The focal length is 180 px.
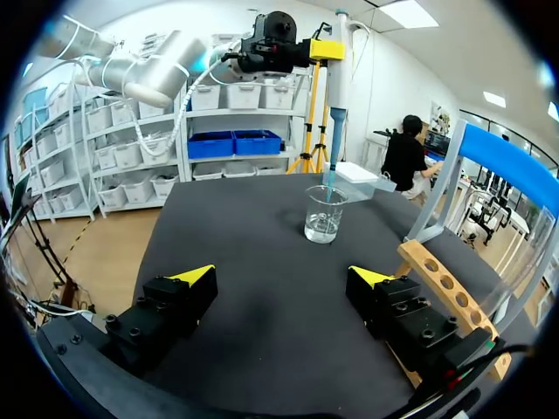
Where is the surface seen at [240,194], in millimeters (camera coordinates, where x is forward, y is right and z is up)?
(444, -105, 24)

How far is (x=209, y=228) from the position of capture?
319 millimetres

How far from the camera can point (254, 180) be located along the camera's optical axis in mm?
525

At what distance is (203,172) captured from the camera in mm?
1757

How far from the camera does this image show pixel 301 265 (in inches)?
10.21

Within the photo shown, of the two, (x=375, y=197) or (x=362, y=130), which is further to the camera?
(x=362, y=130)

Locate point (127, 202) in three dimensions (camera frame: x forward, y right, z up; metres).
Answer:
(1.466, -1.678, 0.012)

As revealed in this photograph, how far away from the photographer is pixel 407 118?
1.31 m

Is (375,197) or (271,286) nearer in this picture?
(271,286)

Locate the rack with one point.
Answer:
[445,283]

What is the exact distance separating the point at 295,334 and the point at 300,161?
1.69 meters

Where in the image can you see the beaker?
(325,214)

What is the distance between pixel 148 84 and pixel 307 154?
5.096 feet

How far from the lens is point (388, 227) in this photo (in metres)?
0.36

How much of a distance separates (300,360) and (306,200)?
34.8 cm

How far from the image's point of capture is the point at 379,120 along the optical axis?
96.86 inches

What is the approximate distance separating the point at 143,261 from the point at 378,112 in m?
3.18

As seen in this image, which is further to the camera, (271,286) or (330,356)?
(271,286)

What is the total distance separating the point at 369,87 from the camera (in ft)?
7.00
